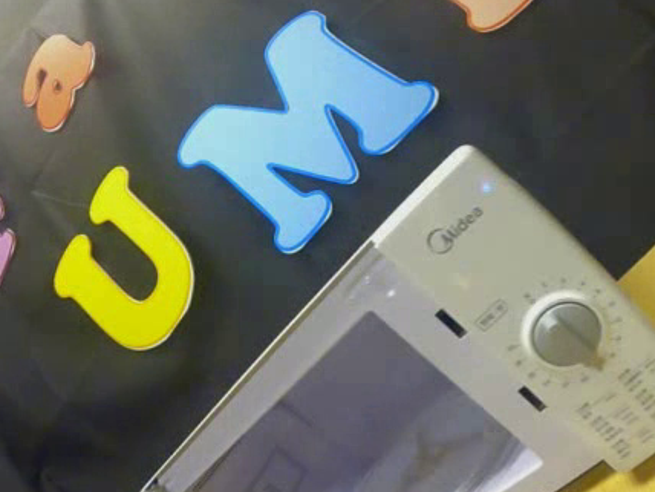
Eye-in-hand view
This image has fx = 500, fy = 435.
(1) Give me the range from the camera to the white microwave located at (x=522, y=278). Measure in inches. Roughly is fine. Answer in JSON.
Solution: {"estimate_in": 10}
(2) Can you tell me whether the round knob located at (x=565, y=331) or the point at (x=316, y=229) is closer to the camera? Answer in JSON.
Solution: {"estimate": "round knob located at (x=565, y=331)"}
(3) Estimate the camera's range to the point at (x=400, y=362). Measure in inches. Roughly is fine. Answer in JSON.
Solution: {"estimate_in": 11}
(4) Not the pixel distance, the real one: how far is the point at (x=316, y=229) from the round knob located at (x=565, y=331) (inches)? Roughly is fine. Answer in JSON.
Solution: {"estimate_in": 21}
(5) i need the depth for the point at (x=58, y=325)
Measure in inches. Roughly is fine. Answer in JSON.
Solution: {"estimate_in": 36}
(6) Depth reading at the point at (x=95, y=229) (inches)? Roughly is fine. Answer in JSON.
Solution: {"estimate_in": 35}
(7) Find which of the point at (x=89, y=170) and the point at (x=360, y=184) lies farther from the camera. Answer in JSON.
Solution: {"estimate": "point at (x=89, y=170)"}
